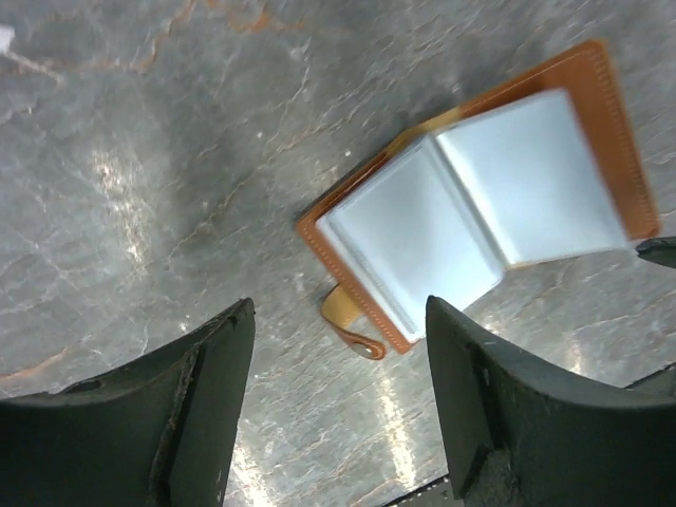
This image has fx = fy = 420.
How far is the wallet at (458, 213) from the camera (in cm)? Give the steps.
Actual size ≈ 14.7 cm
Edge pixels: (331, 273), (632, 133)
Size in pixels = √((632 - 331)² + (273 - 133)²) = 332 px
Depth = focal length × actual size / size in pixels = 420 × 14.7 / 332 = 18.6 cm
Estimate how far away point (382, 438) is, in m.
0.261
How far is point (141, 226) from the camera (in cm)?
18.0
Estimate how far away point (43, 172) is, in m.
0.163
